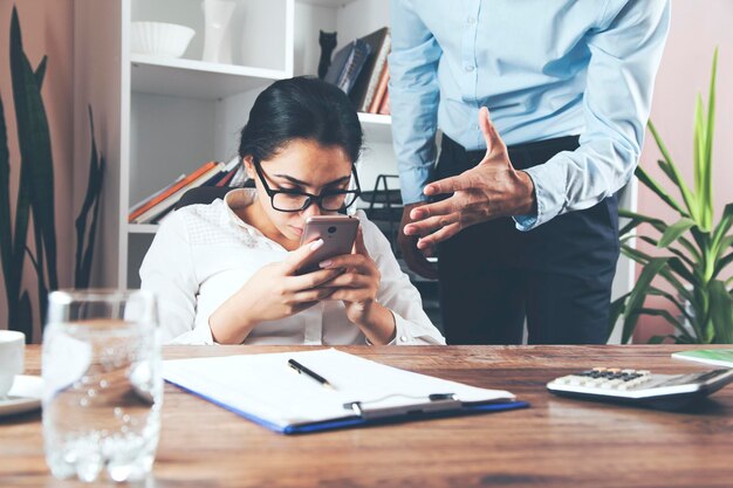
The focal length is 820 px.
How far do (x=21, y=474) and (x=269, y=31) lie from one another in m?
2.17

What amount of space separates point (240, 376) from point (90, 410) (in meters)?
0.36

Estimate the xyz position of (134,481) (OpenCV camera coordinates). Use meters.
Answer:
(-0.16, 0.16, 0.56)

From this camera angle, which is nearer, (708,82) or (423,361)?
(423,361)

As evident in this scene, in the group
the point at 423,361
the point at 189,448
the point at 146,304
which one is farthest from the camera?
the point at 423,361

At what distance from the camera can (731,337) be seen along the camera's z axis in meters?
2.64

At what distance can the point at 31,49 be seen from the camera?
2592 mm

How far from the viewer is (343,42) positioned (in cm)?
297

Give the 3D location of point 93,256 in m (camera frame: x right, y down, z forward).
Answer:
(-0.84, 0.04, 2.52)

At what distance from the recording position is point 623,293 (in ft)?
9.52

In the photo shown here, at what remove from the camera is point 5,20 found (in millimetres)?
2520

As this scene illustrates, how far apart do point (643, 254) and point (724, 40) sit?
1126 mm

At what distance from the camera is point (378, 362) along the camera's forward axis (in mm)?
1048

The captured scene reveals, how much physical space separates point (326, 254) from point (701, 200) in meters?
1.91

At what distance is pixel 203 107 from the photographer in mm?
2816

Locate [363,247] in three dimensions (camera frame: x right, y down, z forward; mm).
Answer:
(-5, 6, 1438)

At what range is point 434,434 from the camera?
708 millimetres

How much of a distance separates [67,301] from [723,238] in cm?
268

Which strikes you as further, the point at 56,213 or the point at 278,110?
the point at 56,213

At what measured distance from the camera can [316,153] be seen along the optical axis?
153cm

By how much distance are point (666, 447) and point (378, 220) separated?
1.99 meters

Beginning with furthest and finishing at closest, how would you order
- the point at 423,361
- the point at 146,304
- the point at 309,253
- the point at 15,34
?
the point at 15,34 > the point at 309,253 > the point at 423,361 > the point at 146,304
